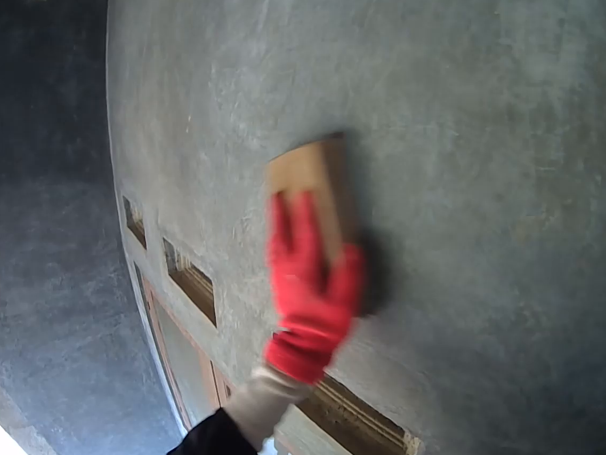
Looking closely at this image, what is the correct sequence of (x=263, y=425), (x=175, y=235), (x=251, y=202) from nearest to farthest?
(x=263, y=425) < (x=251, y=202) < (x=175, y=235)

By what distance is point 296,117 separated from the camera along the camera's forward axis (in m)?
0.358

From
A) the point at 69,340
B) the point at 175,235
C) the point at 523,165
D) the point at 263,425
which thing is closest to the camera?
the point at 523,165

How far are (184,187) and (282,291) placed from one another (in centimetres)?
41.8

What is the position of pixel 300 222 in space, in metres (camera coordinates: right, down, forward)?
(-0.002, -0.005, 0.304)

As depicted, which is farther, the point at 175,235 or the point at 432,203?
the point at 175,235

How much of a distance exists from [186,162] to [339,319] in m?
0.471

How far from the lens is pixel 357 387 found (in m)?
0.381

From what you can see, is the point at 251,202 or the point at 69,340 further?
the point at 69,340

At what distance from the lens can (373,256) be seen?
12.62 inches

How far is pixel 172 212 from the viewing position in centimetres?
74.1

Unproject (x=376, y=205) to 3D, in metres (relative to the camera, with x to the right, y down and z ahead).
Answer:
(0.070, -0.021, 0.304)

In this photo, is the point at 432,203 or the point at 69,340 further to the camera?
the point at 69,340

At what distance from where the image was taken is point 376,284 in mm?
326

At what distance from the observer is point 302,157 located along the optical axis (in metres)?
0.306

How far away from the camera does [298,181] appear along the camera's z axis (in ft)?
1.036

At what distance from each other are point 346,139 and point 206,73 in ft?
1.024

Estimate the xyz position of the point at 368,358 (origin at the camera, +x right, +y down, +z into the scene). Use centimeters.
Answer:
(7.8, 15.2, 35.5)

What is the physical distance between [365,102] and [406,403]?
1.070 ft

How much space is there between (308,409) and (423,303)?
1.159 ft

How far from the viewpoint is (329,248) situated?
30.3 centimetres

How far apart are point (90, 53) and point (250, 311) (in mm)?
1259

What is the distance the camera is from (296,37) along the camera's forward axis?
1.063 feet
